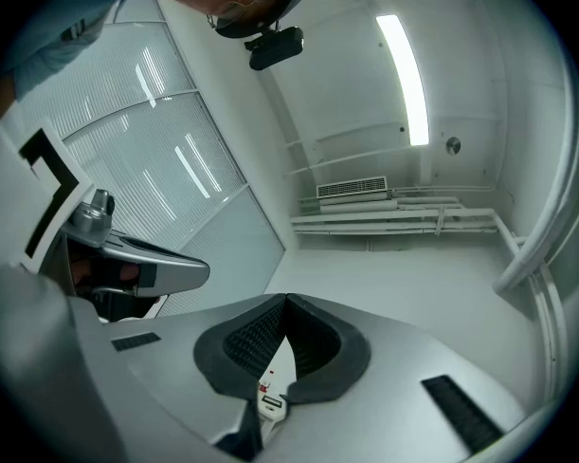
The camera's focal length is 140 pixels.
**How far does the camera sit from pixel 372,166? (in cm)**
197 cm

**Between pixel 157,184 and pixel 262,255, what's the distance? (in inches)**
49 in

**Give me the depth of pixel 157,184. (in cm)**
70 cm

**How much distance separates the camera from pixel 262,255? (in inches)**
66 in

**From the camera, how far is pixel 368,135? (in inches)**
67 in

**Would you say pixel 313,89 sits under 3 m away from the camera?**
Yes

